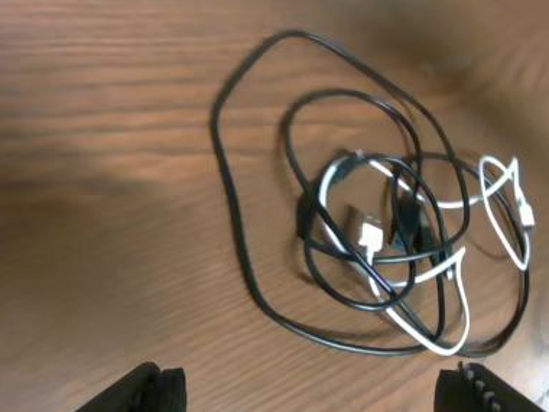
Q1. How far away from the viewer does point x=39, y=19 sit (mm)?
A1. 262 mm

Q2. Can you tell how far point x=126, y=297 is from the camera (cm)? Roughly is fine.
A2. 23 cm

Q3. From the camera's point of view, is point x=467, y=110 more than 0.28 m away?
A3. yes

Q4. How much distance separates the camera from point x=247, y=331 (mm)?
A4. 253 mm

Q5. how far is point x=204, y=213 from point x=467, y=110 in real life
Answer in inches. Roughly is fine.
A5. 11 in

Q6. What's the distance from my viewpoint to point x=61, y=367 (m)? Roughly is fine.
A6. 0.21 m

